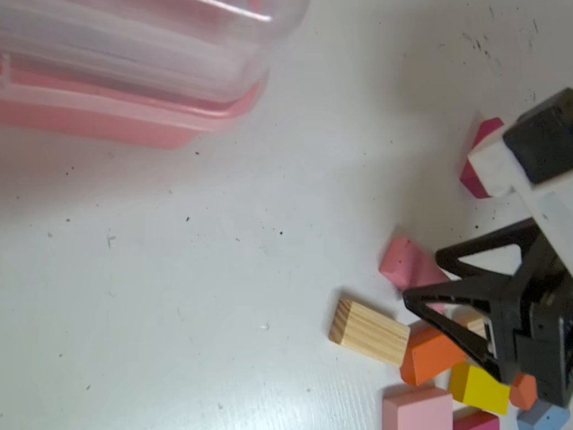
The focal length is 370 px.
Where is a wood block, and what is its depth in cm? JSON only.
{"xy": [364, 330], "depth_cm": 25.5}
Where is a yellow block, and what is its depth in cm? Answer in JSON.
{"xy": [475, 388], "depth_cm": 30.4}
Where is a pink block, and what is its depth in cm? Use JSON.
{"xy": [415, 413], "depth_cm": 27.4}
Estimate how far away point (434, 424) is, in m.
0.28
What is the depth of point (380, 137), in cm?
28.0
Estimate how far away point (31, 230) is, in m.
0.18
